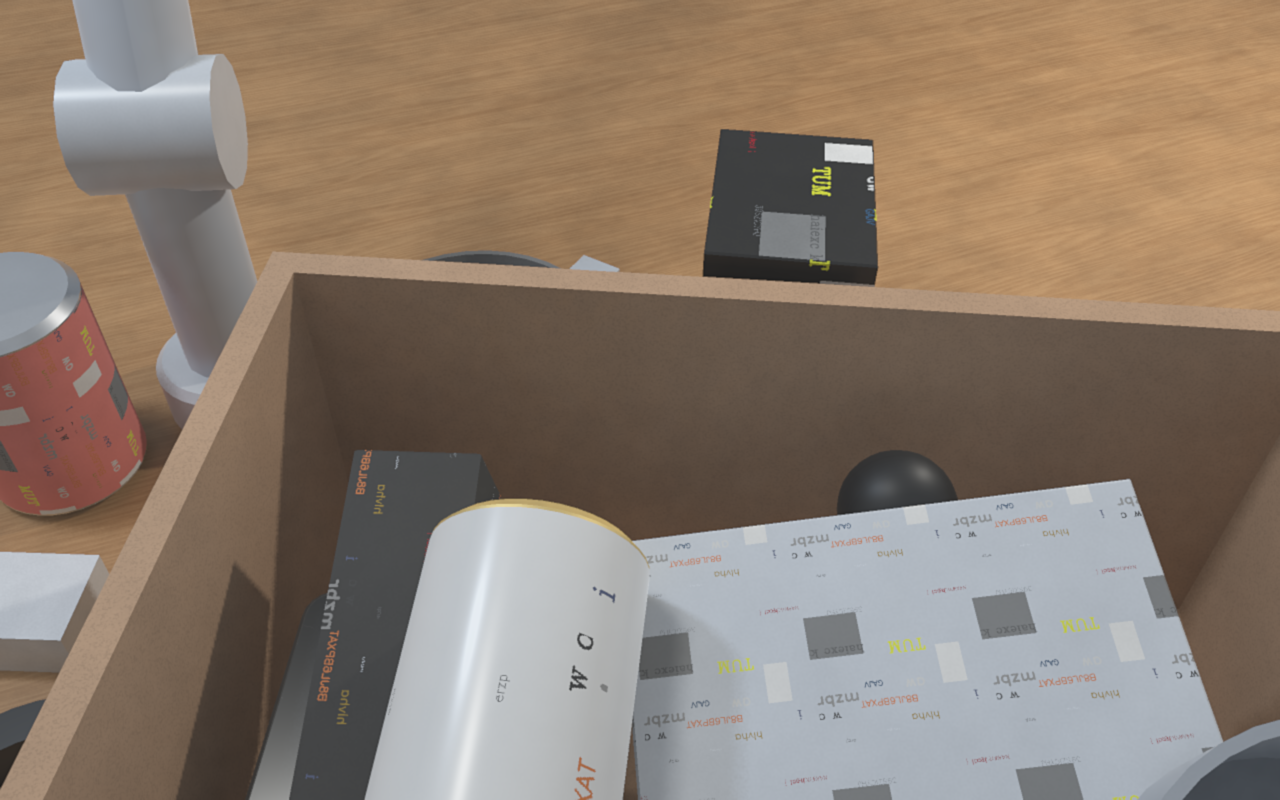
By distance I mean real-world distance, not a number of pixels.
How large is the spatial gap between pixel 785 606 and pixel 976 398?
0.14 metres

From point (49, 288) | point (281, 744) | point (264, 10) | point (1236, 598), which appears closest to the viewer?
point (281, 744)

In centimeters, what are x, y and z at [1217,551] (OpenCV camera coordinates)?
(24.6, 6.4, 49.1)

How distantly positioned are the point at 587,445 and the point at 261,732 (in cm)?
16.7

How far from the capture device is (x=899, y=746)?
326 millimetres

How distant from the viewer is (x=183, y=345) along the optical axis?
575 millimetres

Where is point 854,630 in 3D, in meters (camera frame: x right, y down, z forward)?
(0.064, 0.069, 0.345)

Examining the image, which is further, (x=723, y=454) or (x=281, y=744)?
(x=723, y=454)

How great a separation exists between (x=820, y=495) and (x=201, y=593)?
251 mm

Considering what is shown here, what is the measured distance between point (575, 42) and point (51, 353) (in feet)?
1.70

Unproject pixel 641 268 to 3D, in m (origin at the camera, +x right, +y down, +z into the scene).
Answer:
(0.001, -0.080, 0.704)

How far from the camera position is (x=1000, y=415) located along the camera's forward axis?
1.477 feet

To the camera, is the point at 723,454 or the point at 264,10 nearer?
the point at 723,454

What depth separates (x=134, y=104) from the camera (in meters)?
0.48

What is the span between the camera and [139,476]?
1.913ft

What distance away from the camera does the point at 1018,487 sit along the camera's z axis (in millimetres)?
478

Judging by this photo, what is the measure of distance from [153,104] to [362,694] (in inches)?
10.68

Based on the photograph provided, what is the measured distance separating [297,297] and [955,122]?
1.805 ft

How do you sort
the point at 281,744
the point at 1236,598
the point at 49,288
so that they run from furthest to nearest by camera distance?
the point at 49,288 > the point at 1236,598 > the point at 281,744

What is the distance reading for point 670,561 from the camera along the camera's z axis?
0.36 m

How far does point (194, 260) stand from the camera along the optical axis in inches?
20.94

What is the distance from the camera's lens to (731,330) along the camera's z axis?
1.415 feet

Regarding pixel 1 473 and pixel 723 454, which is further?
pixel 1 473
